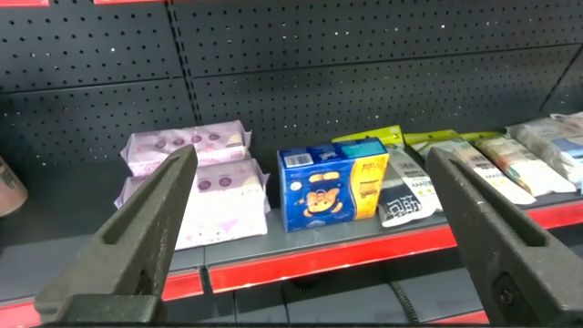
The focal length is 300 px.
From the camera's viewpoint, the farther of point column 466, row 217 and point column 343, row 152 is point column 343, row 152.
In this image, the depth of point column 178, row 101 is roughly 57.8 cm.
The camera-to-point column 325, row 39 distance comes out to 55.4 cm.
